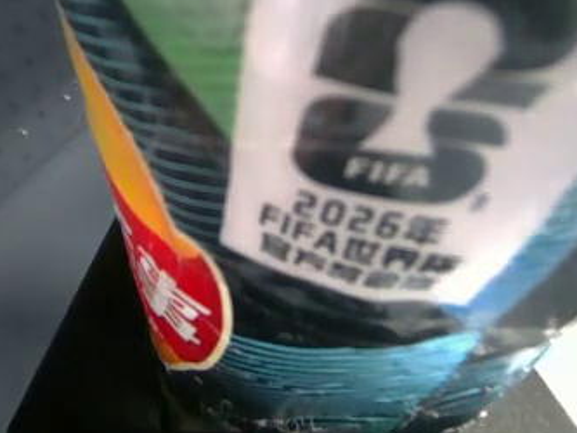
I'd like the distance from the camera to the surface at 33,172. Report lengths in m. 0.429 m
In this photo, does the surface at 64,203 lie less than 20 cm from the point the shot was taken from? No
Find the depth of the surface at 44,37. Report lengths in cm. 38.8 cm
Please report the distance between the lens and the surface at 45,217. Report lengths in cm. 40.6 cm
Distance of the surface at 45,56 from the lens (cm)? 39.7 cm
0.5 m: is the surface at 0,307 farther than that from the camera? No
